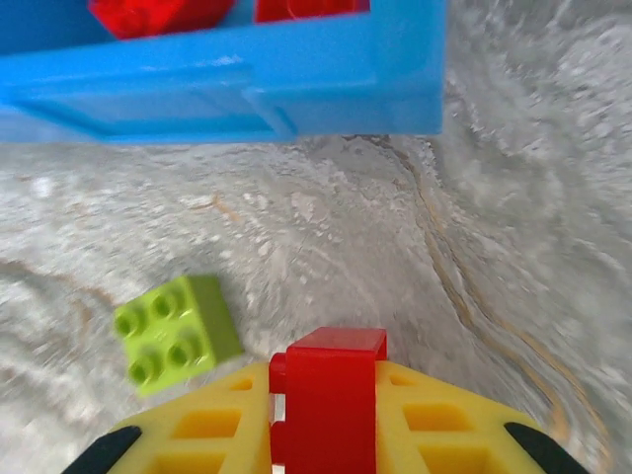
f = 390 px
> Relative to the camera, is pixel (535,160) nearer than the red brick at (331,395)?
Nope
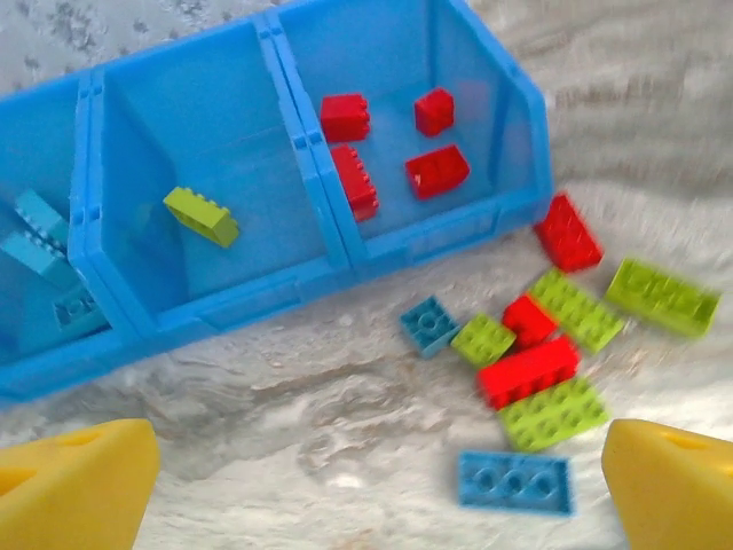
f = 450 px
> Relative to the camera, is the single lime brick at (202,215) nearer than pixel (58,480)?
Nope
